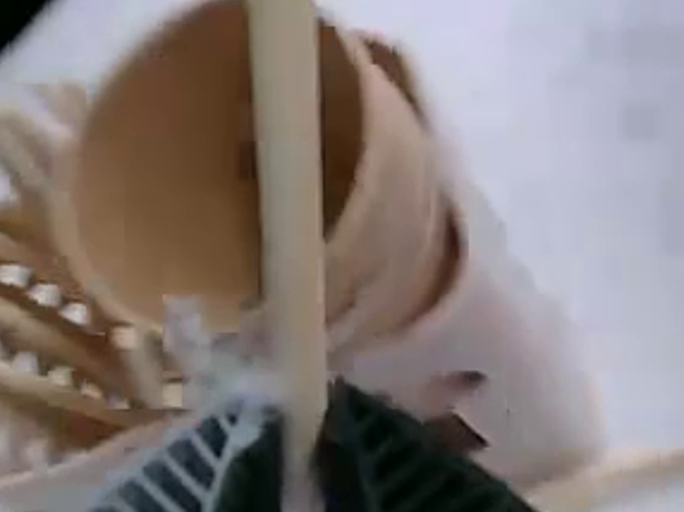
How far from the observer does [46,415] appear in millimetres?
276

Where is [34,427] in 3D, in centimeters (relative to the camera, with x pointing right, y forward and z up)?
(-7.7, 27.4, -4.3)

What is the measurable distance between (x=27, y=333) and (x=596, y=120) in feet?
0.719

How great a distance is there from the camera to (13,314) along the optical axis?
28.2 cm

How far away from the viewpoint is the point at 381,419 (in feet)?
0.409

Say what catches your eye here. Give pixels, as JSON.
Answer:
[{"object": "cups", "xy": [214, 156]}]

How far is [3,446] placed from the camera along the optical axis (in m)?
0.269

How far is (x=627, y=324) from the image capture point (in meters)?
0.366

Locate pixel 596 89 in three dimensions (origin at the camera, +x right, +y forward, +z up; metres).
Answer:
(0.095, 0.398, 0.062)

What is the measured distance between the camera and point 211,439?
12.2 cm

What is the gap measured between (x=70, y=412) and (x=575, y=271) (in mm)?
187

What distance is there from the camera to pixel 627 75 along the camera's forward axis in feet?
1.294

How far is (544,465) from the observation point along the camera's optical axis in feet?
1.149
